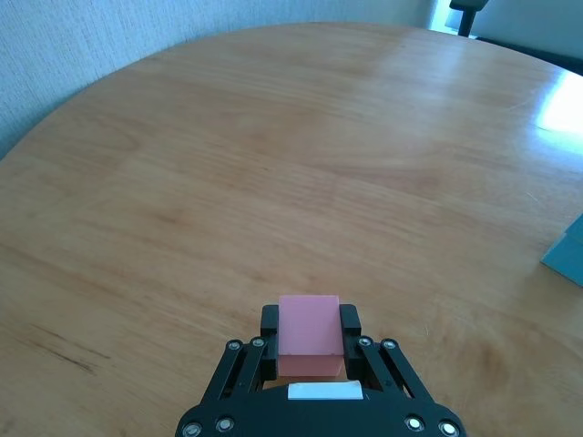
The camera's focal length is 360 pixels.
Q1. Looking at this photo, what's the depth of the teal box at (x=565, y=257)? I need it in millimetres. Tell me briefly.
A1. From the lens, the teal box at (x=565, y=257) is about 214 mm away.

